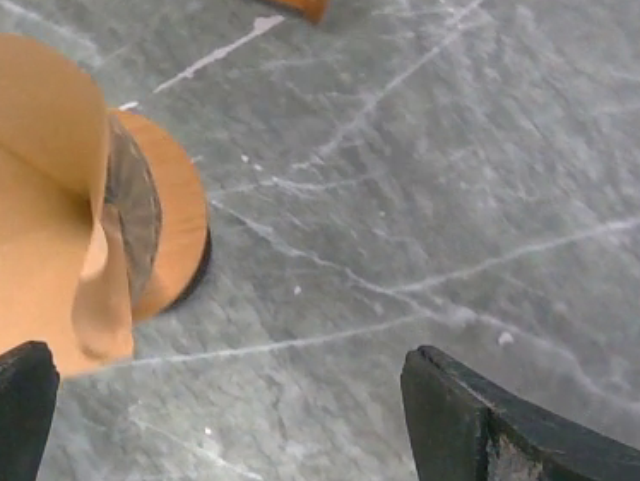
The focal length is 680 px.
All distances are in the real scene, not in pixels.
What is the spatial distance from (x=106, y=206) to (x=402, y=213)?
0.924ft

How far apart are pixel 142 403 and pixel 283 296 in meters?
0.114

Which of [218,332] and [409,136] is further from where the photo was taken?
[409,136]

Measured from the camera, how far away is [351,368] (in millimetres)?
441

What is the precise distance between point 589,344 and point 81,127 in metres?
0.366

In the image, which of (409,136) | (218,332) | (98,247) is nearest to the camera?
(98,247)

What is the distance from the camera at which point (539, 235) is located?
464 millimetres

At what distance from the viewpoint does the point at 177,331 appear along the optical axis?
1.409 feet

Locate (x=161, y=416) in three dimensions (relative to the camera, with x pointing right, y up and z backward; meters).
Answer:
(-0.102, -0.114, -0.423)

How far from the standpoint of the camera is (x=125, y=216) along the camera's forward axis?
0.214 m

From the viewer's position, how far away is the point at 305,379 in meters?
0.436

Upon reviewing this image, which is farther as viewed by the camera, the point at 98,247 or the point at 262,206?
the point at 262,206

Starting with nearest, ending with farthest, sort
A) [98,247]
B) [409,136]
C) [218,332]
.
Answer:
[98,247]
[218,332]
[409,136]

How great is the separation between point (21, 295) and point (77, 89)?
0.082 metres

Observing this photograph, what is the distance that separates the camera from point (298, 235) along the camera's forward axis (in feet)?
1.460

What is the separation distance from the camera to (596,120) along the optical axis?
476 millimetres

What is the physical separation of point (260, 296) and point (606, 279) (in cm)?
23.1

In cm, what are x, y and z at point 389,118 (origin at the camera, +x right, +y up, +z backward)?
(4.5, 8.1, -46.0)

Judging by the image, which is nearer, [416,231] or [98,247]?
[98,247]

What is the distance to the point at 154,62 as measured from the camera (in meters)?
0.445

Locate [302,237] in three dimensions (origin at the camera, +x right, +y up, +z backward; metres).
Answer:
(-0.013, 0.002, -0.445)

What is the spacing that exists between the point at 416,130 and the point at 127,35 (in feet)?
0.667

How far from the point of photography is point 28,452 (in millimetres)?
126
